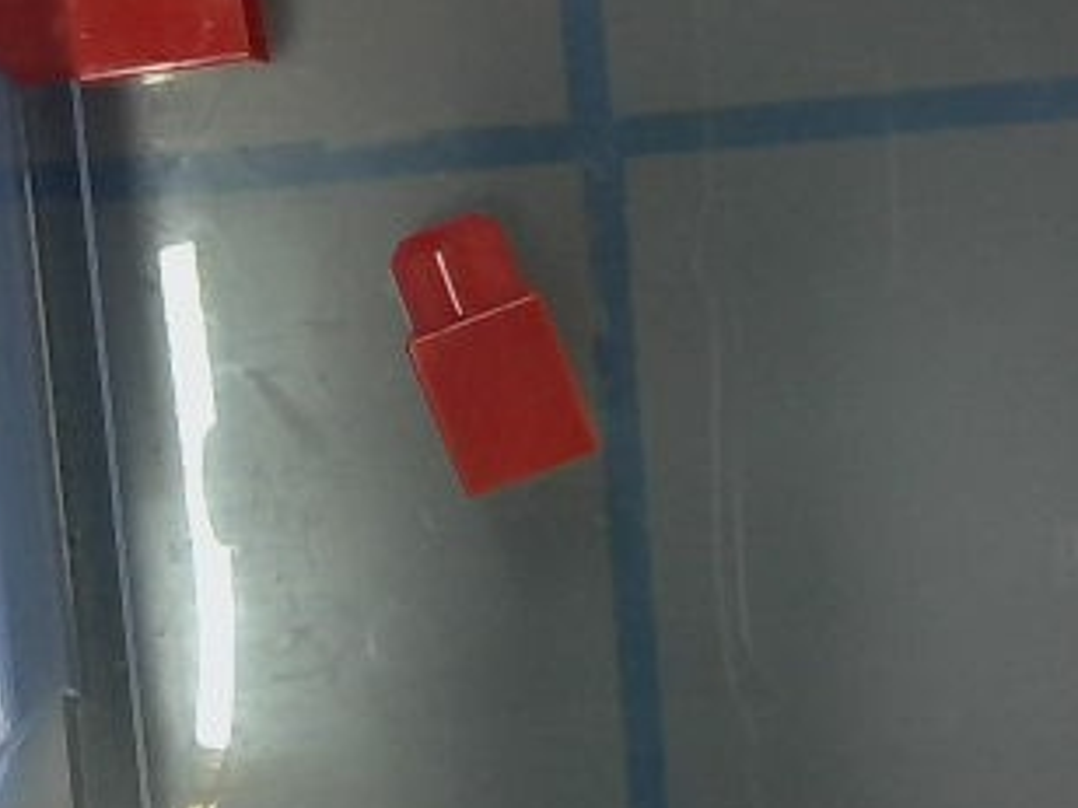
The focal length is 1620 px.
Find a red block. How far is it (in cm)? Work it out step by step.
Pixel: (495, 369)
Edges: (442, 226), (533, 476)
Size in the image = sqrt((533 - 442)**2 + (476 - 226)**2) = 266 px
Real size ~ 5.8 cm
Depth = focal length * real size / size in the image = 1620 * 5.8 / 266 = 35.3 cm
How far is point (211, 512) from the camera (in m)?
0.389
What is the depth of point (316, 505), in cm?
38.9
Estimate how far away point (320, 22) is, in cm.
37.4
